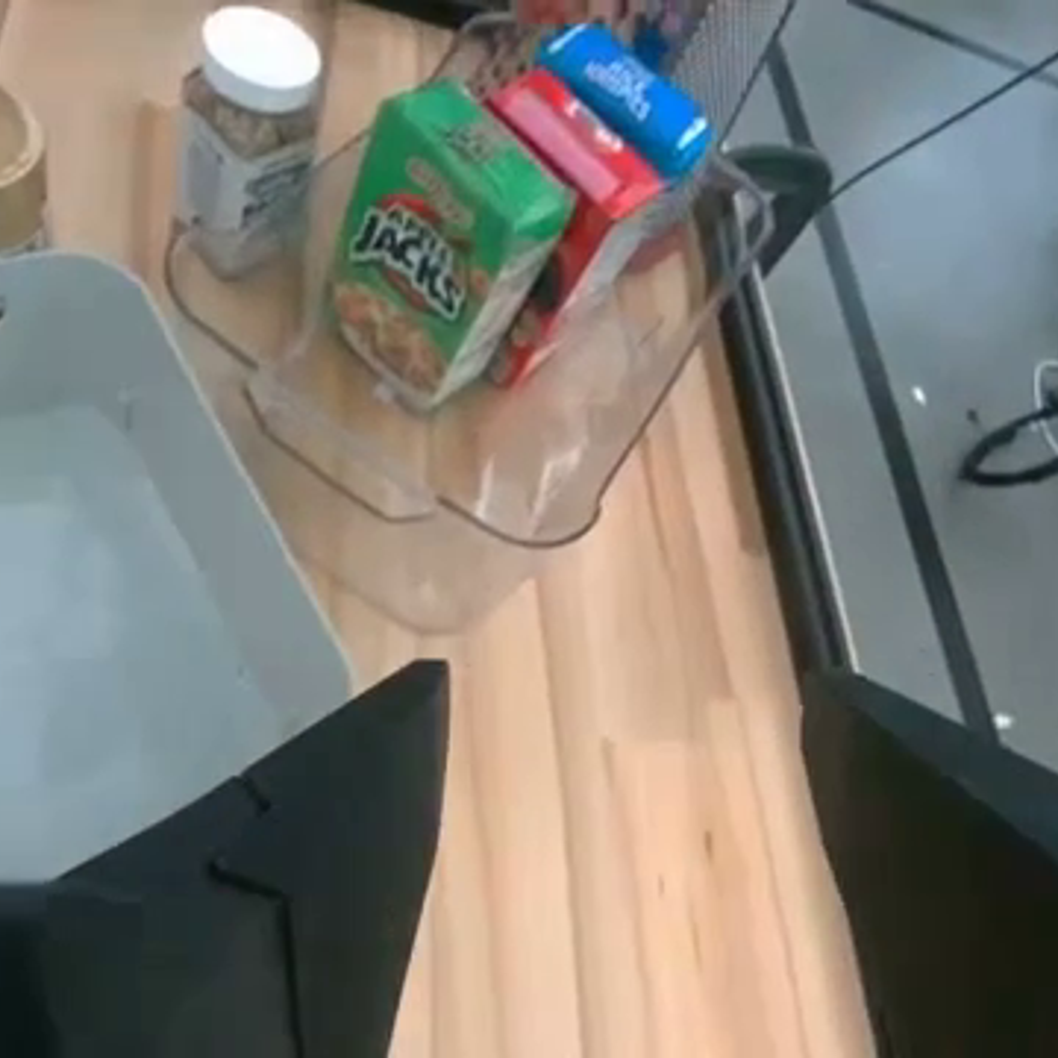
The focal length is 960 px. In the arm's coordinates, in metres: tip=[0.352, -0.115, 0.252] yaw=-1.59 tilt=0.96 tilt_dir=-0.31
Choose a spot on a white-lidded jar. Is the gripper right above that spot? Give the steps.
White-lidded jar: pixel (248, 92)
Where the gripper would land: (289, 968)
Error right in the image ≈ -0.075 m
Error up in the image ≈ 0.292 m
Image right, in the arm's axes = (cos(yaw), sin(yaw)) = (cos(-1.59), sin(-1.59)) = (-0.019, -1.000)
Image up, in the arm's axes = (-sin(yaw), cos(yaw)) = (1.000, -0.019)
Move = error right · image right + error up · image up = -0.075 · (-0.019, -1.000) + 0.292 · (1.000, -0.019) = (0.293, 0.069) m
New position = tip + move = (0.352, -0.115) + (0.293, 0.069) = (0.645, -0.046) m
Length of the move = √(0.293² + 0.069²) = 0.301 m
Lined up (within 0.02 m)? 0.301 ≥ 0.02, so no
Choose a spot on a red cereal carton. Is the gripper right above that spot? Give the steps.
Red cereal carton: pixel (612, 180)
Where the gripper would land: (289, 968)
Error right in the image ≈ 0.066 m
Error up in the image ≈ 0.275 m
Image right, in the arm's axes = (cos(yaw), sin(yaw)) = (cos(-1.59), sin(-1.59)) = (-0.019, -1.000)
Image up, in the arm's axes = (-sin(yaw), cos(yaw)) = (1.000, -0.019)
Move = error right · image right + error up · image up = 0.066 · (-0.019, -1.000) + 0.275 · (1.000, -0.019) = (0.274, -0.071) m
New position = tip + move = (0.352, -0.115) + (0.274, -0.071) = (0.626, -0.186) m
Length of the move = √(0.274² + (-0.071)²) = 0.283 m
Lined up (within 0.02 m)? 0.283 ≥ 0.02, so no
